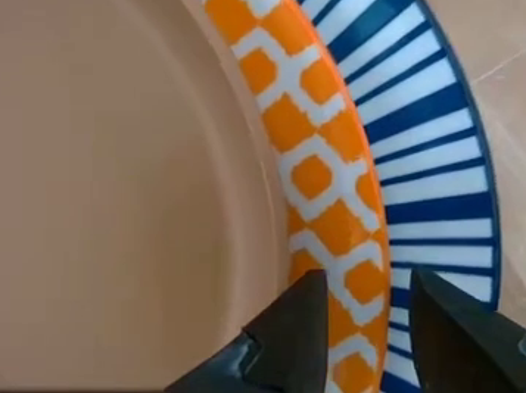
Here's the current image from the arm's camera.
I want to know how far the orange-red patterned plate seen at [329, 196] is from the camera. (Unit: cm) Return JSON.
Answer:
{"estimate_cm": 11.3}
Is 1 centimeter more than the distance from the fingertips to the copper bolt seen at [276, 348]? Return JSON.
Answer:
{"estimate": null}
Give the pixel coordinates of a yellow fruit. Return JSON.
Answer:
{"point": null}
